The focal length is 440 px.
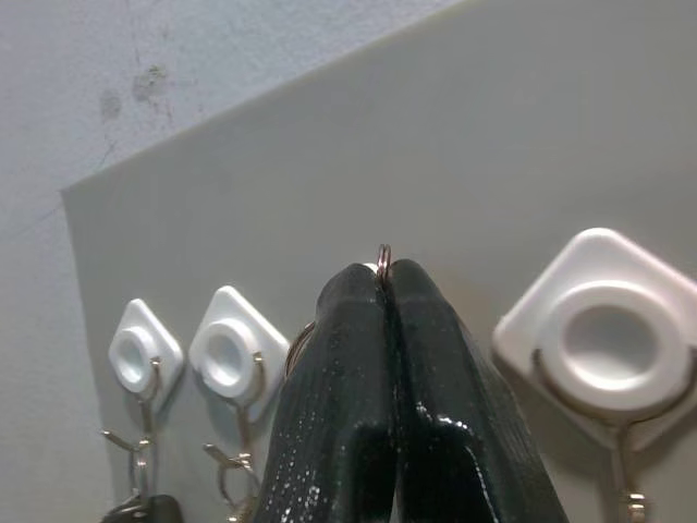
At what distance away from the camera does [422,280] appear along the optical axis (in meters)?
0.09

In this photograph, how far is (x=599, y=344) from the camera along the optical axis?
3.82 inches

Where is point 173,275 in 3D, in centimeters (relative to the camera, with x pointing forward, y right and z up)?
(18.5, -7.4, -0.9)

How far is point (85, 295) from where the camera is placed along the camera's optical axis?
9.00 inches

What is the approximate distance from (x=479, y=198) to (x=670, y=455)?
0.233 ft

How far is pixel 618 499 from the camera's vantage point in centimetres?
10.0

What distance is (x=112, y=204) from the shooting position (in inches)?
8.20

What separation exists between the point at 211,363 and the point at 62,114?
161 mm

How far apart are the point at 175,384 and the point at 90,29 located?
0.561 feet

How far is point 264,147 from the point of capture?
0.15 meters

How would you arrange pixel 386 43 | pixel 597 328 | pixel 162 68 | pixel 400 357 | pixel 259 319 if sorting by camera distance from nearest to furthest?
pixel 400 357, pixel 597 328, pixel 386 43, pixel 259 319, pixel 162 68

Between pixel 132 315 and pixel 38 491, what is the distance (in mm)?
178

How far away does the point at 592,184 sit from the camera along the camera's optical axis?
10.1cm

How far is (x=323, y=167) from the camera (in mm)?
141

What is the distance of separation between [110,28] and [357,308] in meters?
0.20

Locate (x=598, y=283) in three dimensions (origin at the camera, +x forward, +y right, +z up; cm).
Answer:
(9.7, 5.6, -0.7)

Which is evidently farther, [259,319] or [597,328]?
[259,319]

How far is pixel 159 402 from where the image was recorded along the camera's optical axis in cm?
19.2

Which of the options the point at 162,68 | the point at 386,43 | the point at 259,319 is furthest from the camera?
the point at 162,68

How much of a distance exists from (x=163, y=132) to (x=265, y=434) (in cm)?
12.9

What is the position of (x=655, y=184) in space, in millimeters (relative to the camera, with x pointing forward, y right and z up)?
(94, 67, 15)

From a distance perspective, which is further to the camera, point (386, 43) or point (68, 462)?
point (68, 462)

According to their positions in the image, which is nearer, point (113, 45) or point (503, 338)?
point (503, 338)
